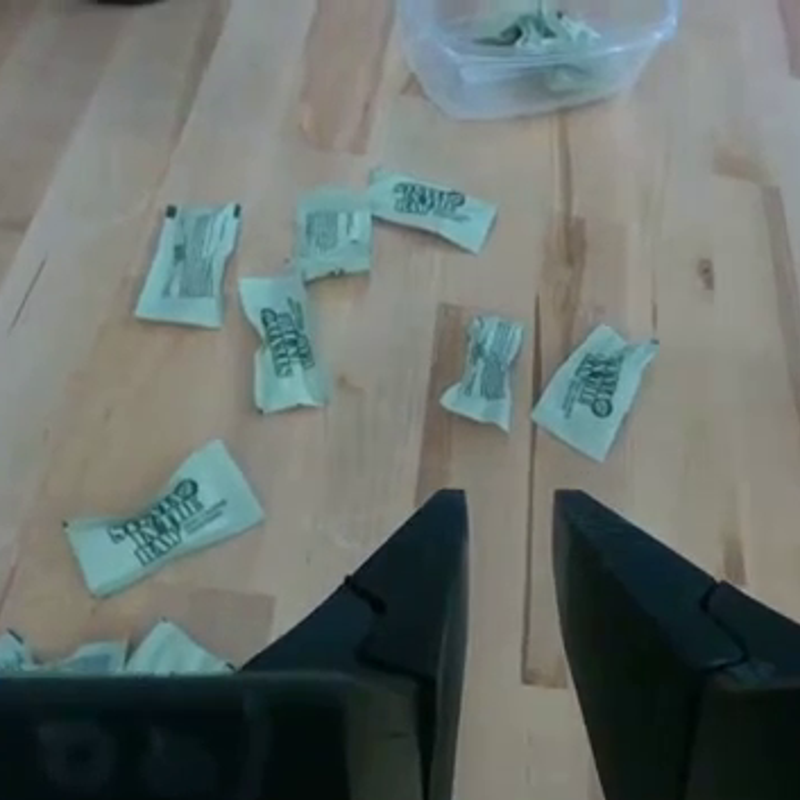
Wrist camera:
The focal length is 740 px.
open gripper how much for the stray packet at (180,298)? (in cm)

That'd be about 2.9 centimetres.

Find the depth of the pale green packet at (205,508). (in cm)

Approximately 26.4 centimetres.

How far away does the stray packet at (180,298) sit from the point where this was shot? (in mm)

301 millimetres from the camera.

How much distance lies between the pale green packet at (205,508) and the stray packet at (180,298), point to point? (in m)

My estimate is 0.092 metres.

